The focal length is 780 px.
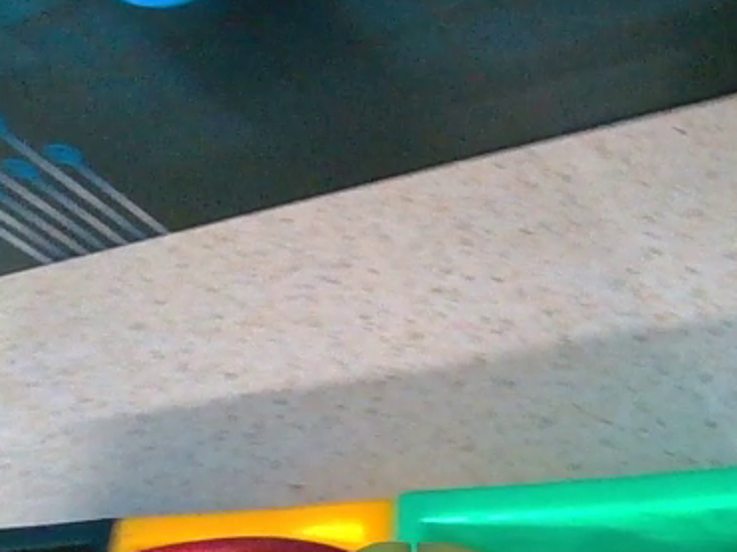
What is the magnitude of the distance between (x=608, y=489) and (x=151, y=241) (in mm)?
370

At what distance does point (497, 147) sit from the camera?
1.289 feet

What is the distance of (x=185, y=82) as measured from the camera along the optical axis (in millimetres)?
381

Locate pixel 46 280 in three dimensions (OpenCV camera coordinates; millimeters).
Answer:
(-223, 4, 549)

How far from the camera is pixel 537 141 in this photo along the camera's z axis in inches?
15.22

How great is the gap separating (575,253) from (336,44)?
141mm

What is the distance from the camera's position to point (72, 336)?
1.657 feet

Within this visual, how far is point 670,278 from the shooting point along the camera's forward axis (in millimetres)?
318

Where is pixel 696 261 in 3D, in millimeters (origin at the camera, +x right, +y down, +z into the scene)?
(136, -6, 315)

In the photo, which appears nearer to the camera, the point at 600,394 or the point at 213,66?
the point at 600,394

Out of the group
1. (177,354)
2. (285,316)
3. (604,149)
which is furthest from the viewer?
(177,354)

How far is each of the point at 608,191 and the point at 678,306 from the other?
68mm

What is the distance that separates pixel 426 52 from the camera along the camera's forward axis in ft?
1.132

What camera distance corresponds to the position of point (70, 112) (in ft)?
1.344

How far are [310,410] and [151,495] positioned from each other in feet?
0.333

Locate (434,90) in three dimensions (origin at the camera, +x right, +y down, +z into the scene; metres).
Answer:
(0.031, -0.086, 0.364)

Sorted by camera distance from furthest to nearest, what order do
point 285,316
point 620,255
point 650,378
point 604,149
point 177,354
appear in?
point 177,354, point 285,316, point 604,149, point 620,255, point 650,378

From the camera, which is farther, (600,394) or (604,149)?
(604,149)

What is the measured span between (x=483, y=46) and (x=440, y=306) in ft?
0.393

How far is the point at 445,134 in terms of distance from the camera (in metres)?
0.389

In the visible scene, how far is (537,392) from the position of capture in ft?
1.065

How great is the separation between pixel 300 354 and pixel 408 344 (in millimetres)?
62
